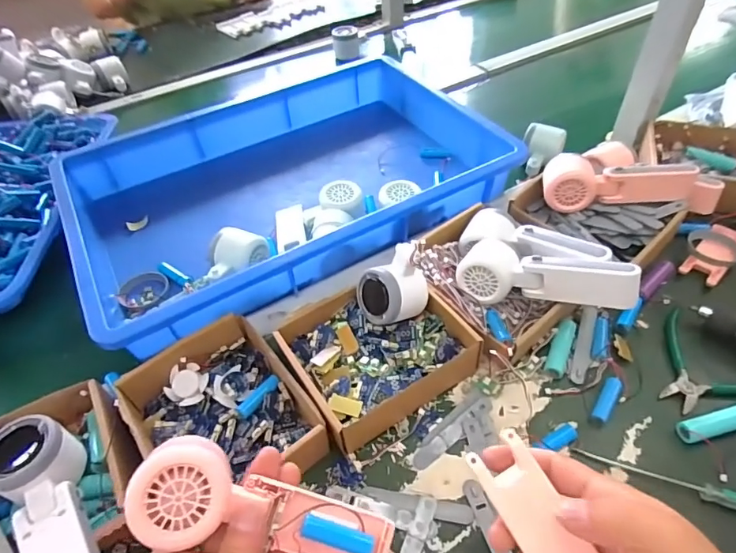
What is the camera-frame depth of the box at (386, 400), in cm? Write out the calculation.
Edge pixels: (313, 403), (455, 311)
True size parallel to the image plane: about 17.2 cm
Apparent size = sqrt((455 - 313)^2 + (403 - 311)^2) = 169 px
Focal length: about 460 px
Distance = focal length * true size / apparent size = 460 * 17.2 / 169 = 46.8 cm
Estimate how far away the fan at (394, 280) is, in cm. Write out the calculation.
Edge pixels: (396, 245), (416, 316)
True size parallel to the image plane: about 7.6 cm
Apparent size = sqrt((416 - 396)^2 + (316 - 245)^2) = 74 px
Distance = focal length * true size / apparent size = 460 * 7.6 / 74 = 47.2 cm
